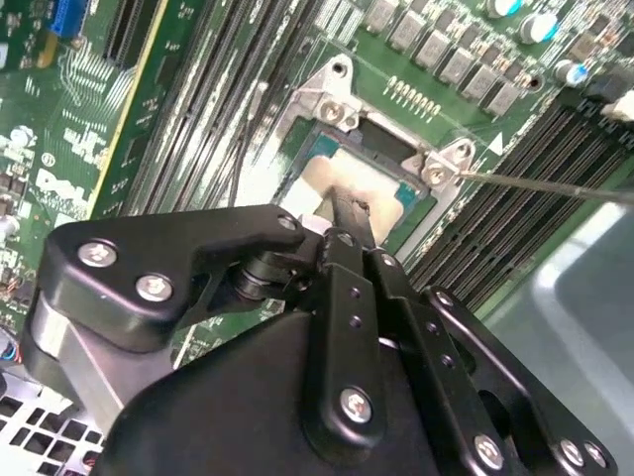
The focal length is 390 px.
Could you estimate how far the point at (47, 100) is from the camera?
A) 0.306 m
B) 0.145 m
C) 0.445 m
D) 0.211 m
B
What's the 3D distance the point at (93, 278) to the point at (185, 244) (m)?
0.022 m
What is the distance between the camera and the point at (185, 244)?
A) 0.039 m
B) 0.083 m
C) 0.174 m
B
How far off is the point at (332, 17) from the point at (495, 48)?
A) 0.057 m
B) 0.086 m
A
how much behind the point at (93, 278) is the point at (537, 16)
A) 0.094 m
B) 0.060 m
B
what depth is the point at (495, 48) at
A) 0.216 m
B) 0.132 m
B
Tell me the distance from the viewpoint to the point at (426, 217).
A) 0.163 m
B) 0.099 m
A
